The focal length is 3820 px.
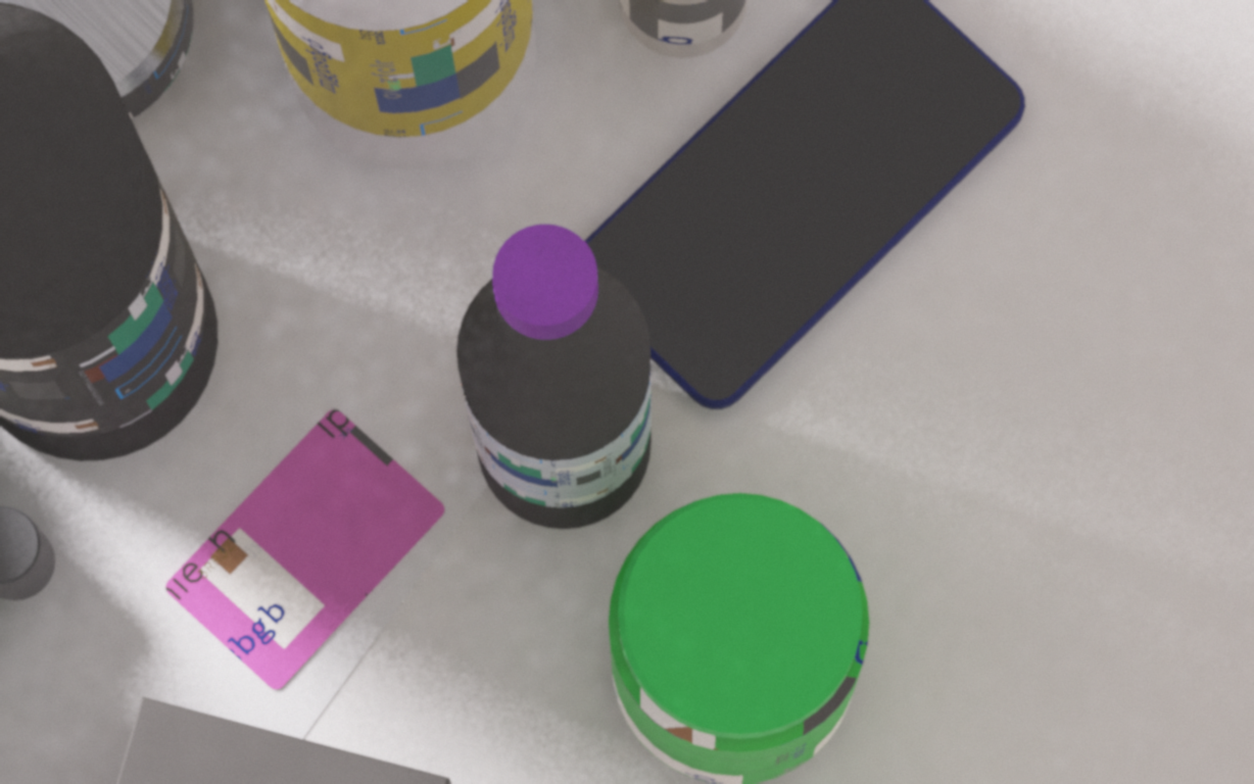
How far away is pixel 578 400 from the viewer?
1152 mm

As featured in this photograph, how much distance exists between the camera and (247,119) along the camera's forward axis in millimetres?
1339

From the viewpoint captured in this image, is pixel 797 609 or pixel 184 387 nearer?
pixel 797 609

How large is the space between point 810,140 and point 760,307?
62 mm

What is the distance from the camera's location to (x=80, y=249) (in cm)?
108.9

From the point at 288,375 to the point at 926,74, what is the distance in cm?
24.5

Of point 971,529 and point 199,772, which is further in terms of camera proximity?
point 971,529

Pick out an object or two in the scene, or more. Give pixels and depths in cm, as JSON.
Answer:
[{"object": "bottle", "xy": [556, 381], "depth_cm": 114.1}, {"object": "card", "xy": [305, 549], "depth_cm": 130.4}]

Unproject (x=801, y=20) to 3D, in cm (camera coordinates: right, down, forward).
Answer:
(6.2, -13.1, 134.6)

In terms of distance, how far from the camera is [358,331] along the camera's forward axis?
52.05 inches

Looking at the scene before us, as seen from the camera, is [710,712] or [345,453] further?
[345,453]

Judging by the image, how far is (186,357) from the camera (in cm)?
126.8

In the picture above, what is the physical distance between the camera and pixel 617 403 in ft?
3.83

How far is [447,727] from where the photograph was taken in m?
1.29

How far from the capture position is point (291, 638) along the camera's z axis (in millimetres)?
1298

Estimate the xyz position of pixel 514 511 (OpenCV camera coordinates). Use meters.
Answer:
(-0.038, 0.041, 1.300)

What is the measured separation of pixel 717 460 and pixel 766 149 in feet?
0.36

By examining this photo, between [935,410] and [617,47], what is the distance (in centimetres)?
17.1
